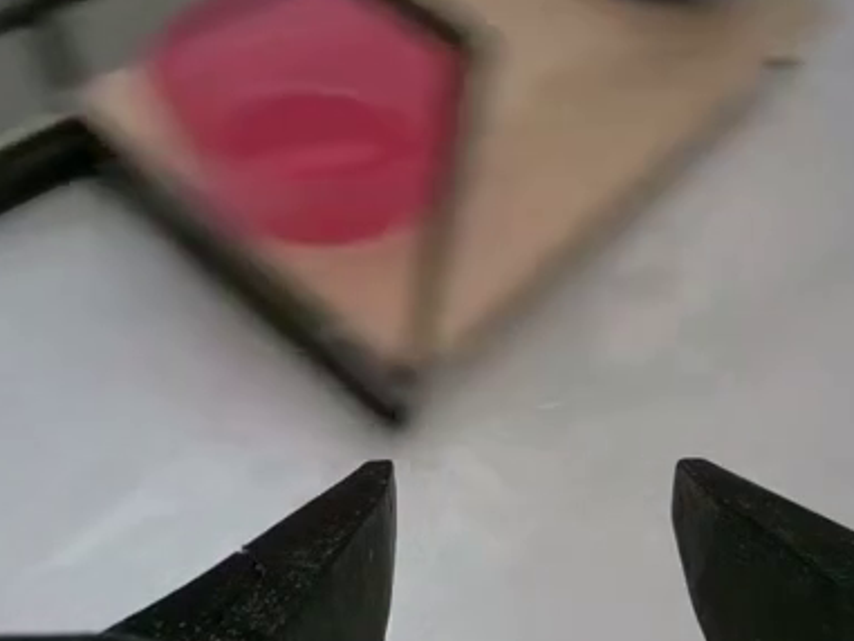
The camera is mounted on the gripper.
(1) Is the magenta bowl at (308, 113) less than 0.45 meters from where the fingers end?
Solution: Yes
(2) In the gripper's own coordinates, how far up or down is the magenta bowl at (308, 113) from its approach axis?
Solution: Up: 0.052 meters
